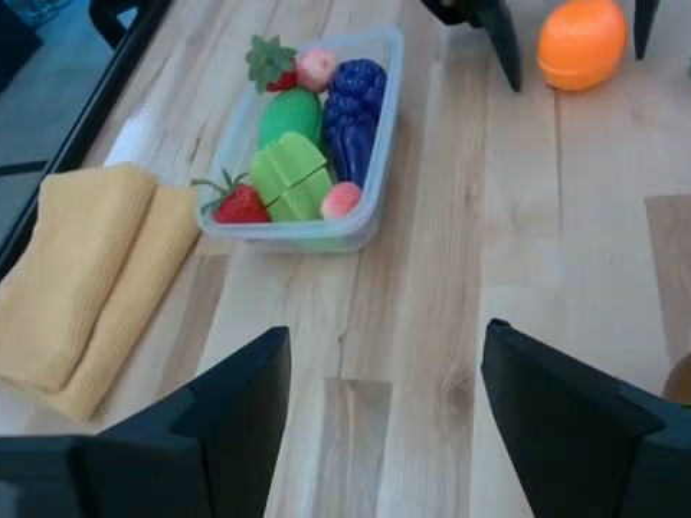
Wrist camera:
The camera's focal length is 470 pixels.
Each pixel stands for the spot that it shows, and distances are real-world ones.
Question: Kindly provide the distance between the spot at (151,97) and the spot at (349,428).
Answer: 41.9 centimetres

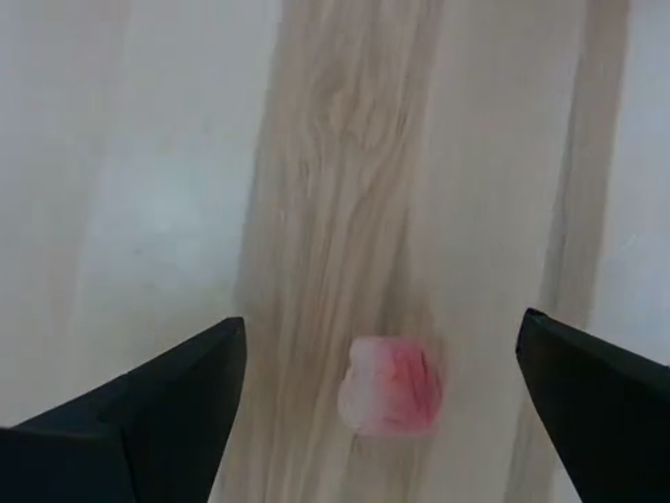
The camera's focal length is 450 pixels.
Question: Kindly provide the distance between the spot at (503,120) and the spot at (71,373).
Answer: 14.6 centimetres

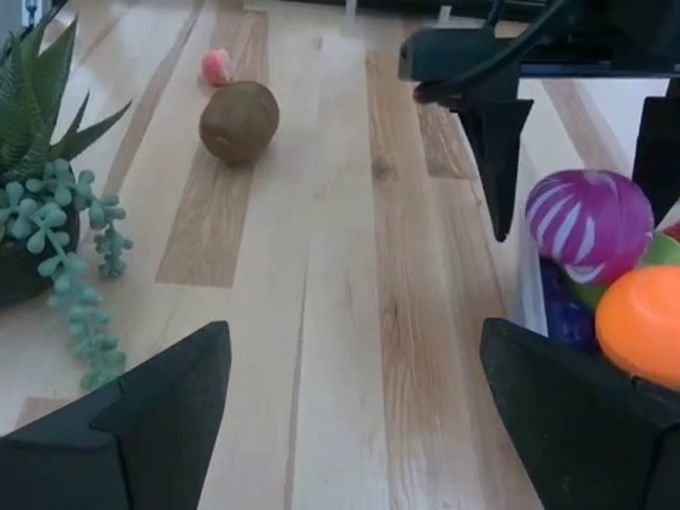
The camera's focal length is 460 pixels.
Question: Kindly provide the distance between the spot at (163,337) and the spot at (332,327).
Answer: 9.2 centimetres

